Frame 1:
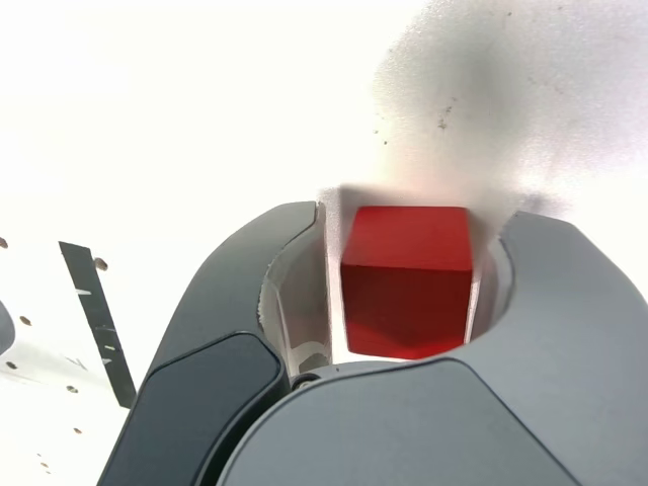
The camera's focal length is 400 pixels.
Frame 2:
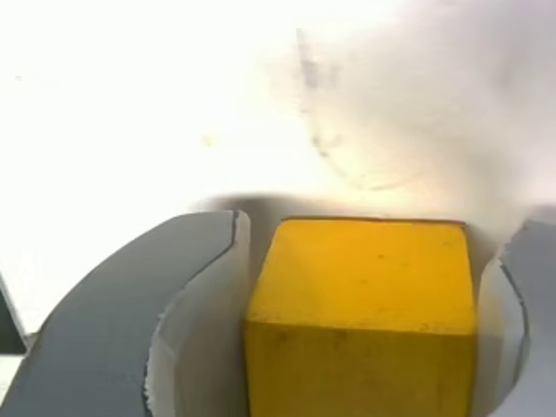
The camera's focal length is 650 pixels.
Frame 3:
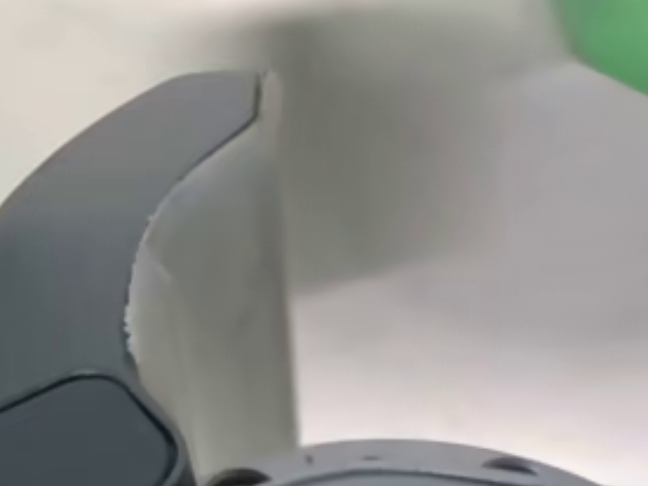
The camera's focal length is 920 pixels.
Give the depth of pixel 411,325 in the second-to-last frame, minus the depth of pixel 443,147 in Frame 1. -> -2.8 centimetres
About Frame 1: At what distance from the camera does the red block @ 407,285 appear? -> 11.5 centimetres
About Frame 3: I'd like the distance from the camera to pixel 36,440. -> 7.0 centimetres
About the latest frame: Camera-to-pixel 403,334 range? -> 23.3 centimetres
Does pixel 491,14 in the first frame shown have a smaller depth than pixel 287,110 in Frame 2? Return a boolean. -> true
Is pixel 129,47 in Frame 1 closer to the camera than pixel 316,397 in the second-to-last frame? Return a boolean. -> false
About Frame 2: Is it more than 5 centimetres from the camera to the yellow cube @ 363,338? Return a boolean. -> true
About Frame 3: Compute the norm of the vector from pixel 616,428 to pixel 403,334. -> 6.8 centimetres
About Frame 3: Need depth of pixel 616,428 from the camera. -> 25.4 centimetres
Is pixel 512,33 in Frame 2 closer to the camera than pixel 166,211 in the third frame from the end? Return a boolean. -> true
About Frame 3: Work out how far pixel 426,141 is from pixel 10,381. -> 13.2 centimetres
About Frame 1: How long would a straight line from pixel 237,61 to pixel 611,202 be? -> 13.9 centimetres
